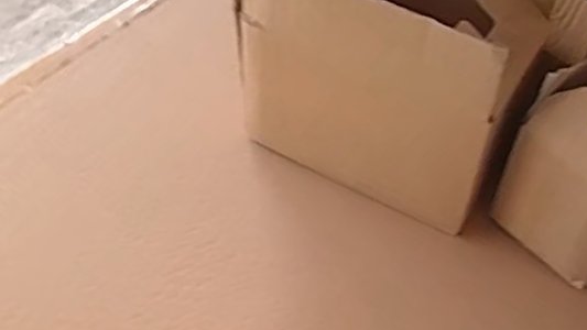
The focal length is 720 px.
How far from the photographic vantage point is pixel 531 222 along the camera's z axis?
61.5 cm

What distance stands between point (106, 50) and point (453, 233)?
41.8cm

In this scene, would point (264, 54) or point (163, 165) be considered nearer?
point (264, 54)

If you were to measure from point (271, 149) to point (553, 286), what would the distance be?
0.287 meters

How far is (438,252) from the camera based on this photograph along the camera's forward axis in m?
0.644

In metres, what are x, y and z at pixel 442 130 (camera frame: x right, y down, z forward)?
(0.117, -0.028, 0.559)

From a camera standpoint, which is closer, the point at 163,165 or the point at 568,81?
the point at 568,81

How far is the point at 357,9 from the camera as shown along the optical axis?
20.57 inches

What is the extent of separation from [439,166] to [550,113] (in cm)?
10.2

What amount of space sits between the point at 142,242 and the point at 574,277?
37.7 centimetres

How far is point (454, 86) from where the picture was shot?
518mm

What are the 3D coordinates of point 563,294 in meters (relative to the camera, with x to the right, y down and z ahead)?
(0.232, 0.110, 0.618)

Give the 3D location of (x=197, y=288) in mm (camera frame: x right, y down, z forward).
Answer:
(-79, 103, 619)

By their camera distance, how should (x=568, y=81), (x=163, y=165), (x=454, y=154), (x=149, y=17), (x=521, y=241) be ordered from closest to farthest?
1. (x=568, y=81)
2. (x=454, y=154)
3. (x=521, y=241)
4. (x=163, y=165)
5. (x=149, y=17)

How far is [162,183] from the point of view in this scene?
2.286 feet

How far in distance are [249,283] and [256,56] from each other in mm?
194

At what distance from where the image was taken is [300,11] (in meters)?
0.557

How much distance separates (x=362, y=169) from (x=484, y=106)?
0.156 meters

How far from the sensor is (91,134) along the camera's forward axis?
719 millimetres

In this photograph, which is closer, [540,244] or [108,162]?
[540,244]

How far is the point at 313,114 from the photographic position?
0.626m

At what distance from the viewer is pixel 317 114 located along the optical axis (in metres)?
0.623

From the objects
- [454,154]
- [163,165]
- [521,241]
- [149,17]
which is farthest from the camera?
[149,17]
